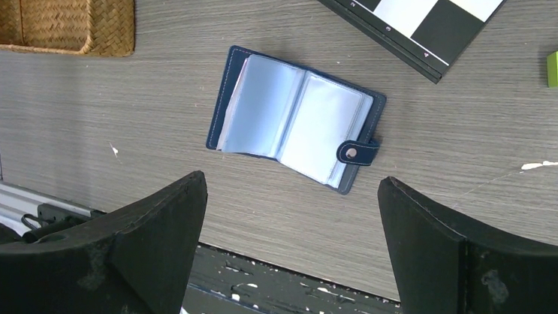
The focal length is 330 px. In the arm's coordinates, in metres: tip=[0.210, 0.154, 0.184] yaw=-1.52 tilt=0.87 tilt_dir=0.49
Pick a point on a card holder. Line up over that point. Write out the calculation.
Card holder: pixel (304, 148)
Going straight down, the gripper lands at: (372, 145)
Error right in the image: about -0.070 m
Error up in the image: about -0.008 m
Image right, in the arm's axes = (cos(yaw), sin(yaw)) = (cos(-1.52), sin(-1.52)) = (0.051, -0.999)
Image up, in the arm's axes = (-sin(yaw), cos(yaw)) = (0.999, 0.051)
Move = error right * image right + error up * image up = -0.070 * (0.051, -0.999) + (-0.008) * (0.999, 0.051) = (-0.012, 0.070) m
Goal = tip + move = (0.210, 0.154) + (-0.012, 0.070) = (0.198, 0.224) m
Distance to move = sqrt((-0.012)^2 + 0.070^2) = 0.071 m
Already lined up (within 0.02 m)? 0.071 >= 0.02, so no
